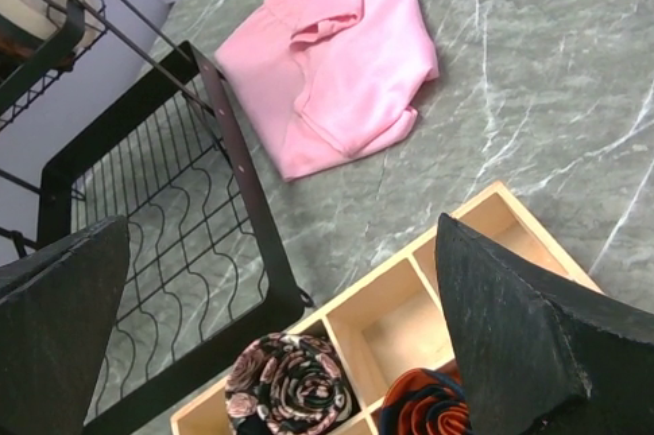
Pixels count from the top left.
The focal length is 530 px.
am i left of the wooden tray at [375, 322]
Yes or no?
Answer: yes
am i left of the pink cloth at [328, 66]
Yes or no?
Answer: yes
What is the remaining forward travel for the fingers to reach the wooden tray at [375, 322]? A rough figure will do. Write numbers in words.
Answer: nine centimetres
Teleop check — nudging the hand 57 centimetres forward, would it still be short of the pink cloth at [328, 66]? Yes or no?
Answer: no
